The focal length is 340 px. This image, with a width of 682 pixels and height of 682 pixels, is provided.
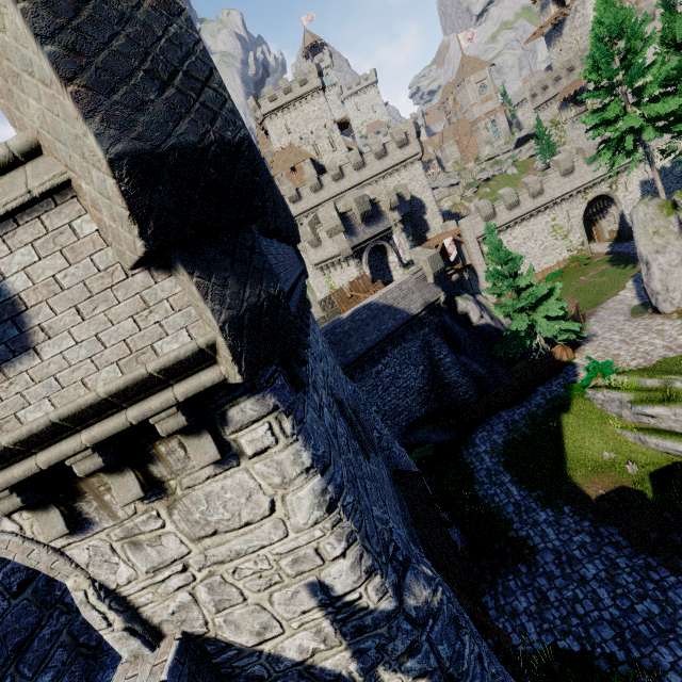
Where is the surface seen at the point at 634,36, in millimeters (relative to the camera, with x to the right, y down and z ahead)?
(16291, -16882, 18922)

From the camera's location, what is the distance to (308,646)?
4.93 m

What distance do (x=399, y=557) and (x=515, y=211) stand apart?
43405 millimetres

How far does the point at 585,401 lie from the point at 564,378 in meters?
2.89

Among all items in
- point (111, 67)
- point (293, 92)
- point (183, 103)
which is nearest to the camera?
point (111, 67)

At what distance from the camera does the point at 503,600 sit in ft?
42.9

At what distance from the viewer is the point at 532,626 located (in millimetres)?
12000

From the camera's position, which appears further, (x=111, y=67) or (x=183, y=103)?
(x=183, y=103)

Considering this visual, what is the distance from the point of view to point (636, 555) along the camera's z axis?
1241 cm

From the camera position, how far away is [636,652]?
1027 centimetres

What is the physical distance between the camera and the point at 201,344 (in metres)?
3.19

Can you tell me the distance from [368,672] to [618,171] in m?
53.5

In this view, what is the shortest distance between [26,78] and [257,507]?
452cm

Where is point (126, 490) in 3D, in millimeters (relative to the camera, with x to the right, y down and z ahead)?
(-2465, 1719, 3914)

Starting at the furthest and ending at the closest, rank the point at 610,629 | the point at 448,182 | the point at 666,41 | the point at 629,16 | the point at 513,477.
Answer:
the point at 448,182 → the point at 666,41 → the point at 629,16 → the point at 513,477 → the point at 610,629

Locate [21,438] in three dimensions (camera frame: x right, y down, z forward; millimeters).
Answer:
(-3075, 939, 3285)

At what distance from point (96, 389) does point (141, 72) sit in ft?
8.84

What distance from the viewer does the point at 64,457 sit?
11.5 feet

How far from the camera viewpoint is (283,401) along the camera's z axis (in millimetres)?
4215

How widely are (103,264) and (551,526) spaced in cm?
1833

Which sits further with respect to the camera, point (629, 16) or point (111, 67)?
point (629, 16)

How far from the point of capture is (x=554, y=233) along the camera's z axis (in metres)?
41.2
